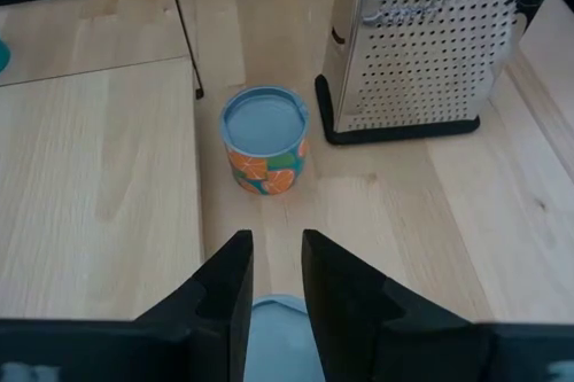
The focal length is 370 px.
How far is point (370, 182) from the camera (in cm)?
29.5
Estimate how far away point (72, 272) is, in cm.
23.6
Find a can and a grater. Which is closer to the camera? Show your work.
Can: at (264, 118), depth ~ 27.2 cm
Grater: at (429, 24), depth ~ 22.9 cm
Comparison: 22.9 < 27.2
Closer to the camera: grater
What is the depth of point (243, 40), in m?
0.392
